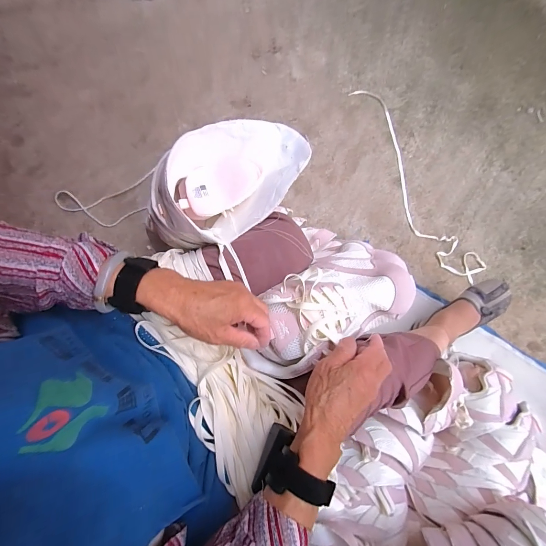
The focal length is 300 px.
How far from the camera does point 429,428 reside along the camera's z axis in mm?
569

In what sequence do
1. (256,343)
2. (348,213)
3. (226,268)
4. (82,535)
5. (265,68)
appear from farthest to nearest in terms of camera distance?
(265,68) → (348,213) → (226,268) → (256,343) → (82,535)

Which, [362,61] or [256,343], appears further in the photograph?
[362,61]

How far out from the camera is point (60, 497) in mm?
203

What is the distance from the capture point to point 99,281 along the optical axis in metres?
0.280

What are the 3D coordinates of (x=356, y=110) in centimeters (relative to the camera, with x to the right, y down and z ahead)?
(26.8, -52.2, 96.0)

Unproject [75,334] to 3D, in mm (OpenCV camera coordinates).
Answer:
(-199, 62, 302)

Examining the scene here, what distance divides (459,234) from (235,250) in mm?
733

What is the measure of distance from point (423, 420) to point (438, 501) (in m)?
0.176

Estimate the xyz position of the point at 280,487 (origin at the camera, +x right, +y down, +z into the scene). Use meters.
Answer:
(0.007, 0.195, 0.272)

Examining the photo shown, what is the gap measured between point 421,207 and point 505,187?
27.4cm

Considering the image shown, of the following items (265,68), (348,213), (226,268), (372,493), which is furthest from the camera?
(265,68)

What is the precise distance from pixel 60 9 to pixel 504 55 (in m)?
1.542

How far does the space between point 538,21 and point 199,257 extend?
1.524 metres

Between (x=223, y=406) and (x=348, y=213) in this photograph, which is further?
(x=348, y=213)

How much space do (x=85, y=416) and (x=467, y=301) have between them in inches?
29.60

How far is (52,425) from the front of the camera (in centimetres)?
21.2

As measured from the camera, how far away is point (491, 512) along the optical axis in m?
0.504

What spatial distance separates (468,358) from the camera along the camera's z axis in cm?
66.4

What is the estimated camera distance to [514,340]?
0.787m

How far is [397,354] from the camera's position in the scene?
442 millimetres

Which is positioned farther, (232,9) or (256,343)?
(232,9)

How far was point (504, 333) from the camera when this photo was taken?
792 mm
